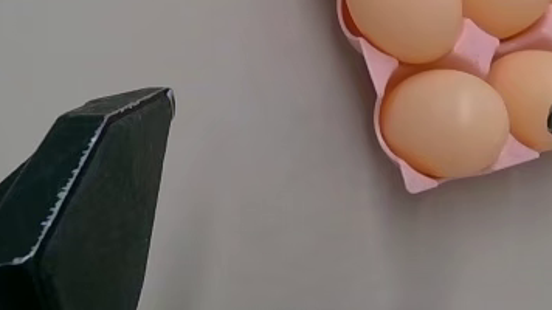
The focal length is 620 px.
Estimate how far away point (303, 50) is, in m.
0.247
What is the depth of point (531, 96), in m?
0.228
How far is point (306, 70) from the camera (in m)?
0.243
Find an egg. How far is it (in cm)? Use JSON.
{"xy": [442, 120], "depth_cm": 20.9}
